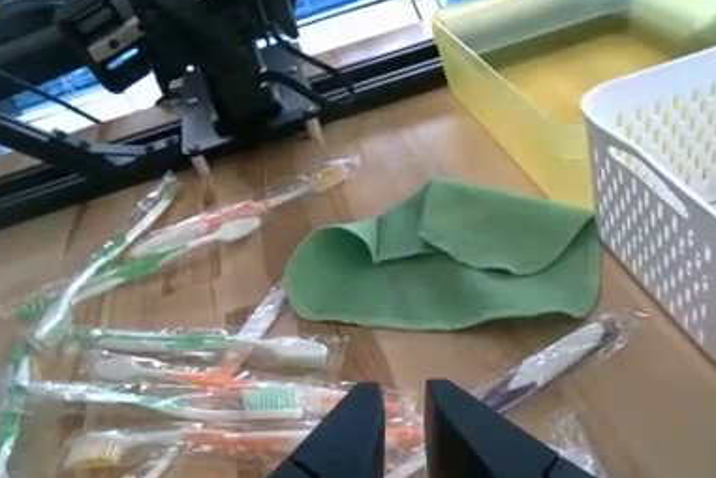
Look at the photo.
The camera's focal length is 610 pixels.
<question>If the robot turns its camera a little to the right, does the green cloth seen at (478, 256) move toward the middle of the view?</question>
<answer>yes</answer>
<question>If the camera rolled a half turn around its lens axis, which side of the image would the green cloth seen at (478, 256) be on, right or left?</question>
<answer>left</answer>
